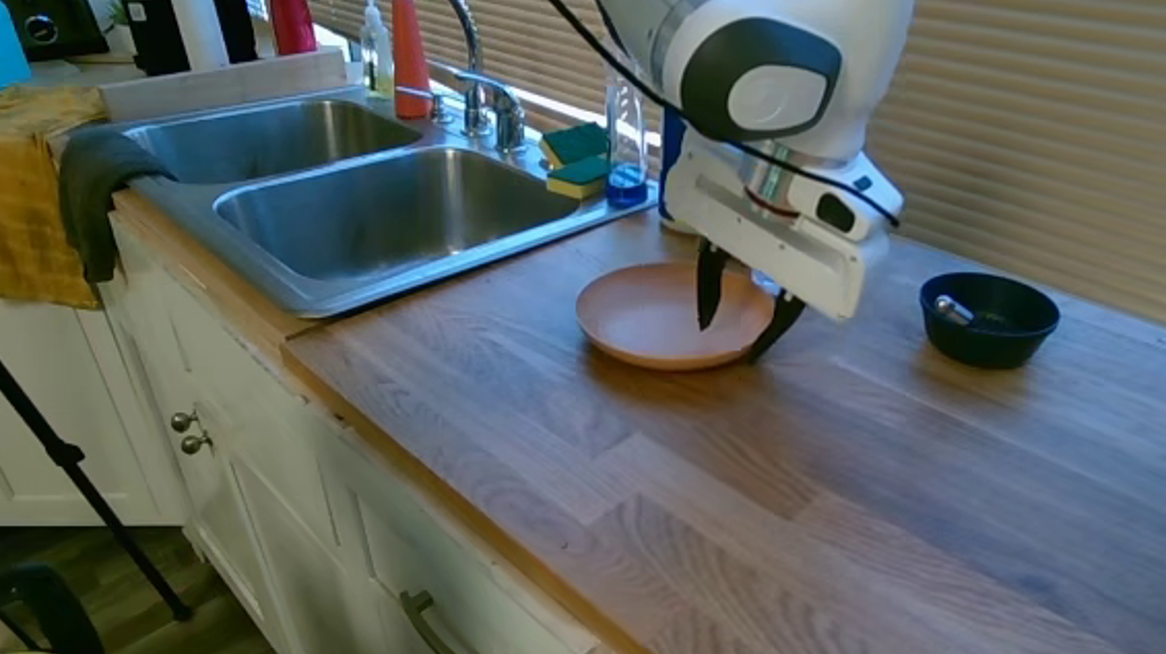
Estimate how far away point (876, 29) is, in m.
0.519
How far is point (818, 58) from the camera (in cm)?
50.1
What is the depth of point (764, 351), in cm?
71.3
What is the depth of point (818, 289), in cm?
64.0
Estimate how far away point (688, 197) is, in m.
0.690
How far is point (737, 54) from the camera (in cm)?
48.3
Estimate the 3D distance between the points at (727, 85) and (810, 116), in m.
0.068
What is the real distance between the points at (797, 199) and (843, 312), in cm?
9.9
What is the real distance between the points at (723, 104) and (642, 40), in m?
0.084
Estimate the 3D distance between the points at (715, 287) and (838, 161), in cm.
18.0
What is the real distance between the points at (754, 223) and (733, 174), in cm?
4.3
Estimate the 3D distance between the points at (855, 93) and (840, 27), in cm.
4.9
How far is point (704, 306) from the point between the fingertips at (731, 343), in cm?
4.4
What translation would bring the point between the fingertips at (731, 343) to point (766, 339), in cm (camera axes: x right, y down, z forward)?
2.5, -0.3, -4.5
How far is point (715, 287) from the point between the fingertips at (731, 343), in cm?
5.8
